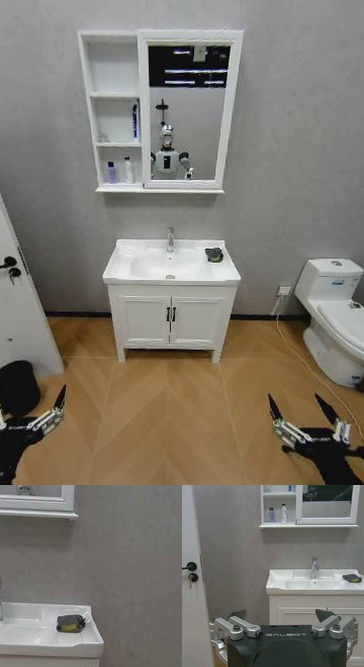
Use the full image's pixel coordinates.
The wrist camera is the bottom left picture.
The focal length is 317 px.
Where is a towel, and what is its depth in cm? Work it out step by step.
Location: (70, 623)
Opposite edges: (56, 623), (85, 623)
Apparent size = 85 - 56 = 29 px
True size ≈ 11.2 cm
Depth = focal length * true size / apparent size = 317 * 11.2 / 29 = 122.4 cm
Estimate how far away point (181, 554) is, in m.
1.388
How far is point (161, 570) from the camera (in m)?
1.402
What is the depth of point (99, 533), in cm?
135.6
